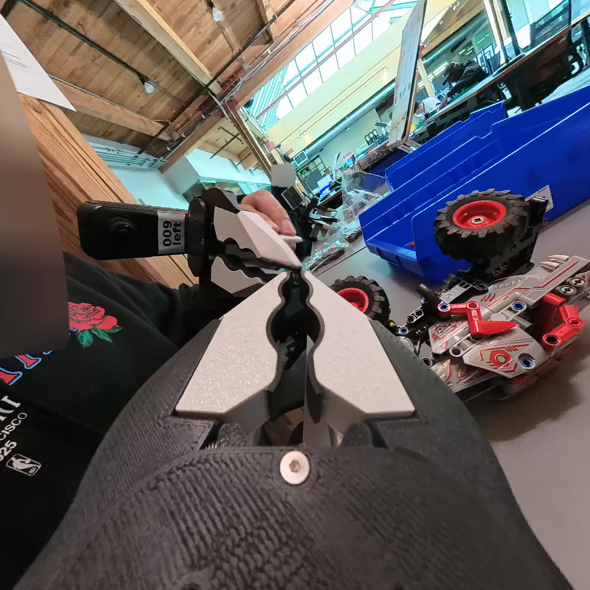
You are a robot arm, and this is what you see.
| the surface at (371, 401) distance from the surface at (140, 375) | 26.3 centimeters |
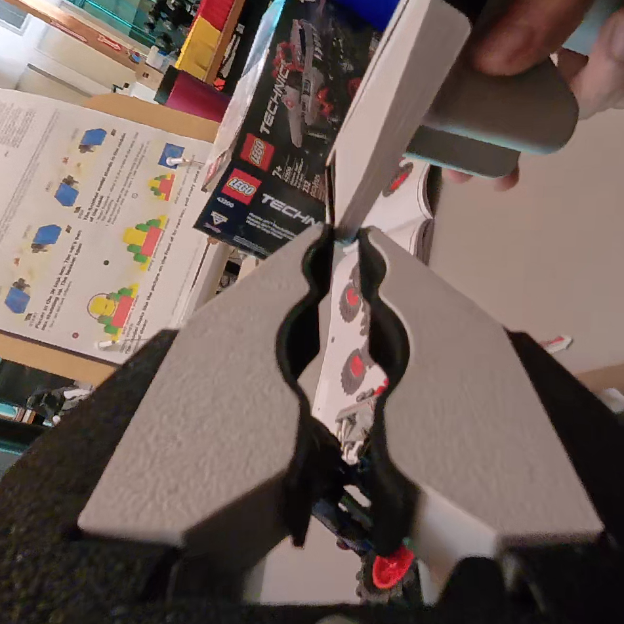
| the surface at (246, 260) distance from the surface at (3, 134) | 34.4 centimeters |
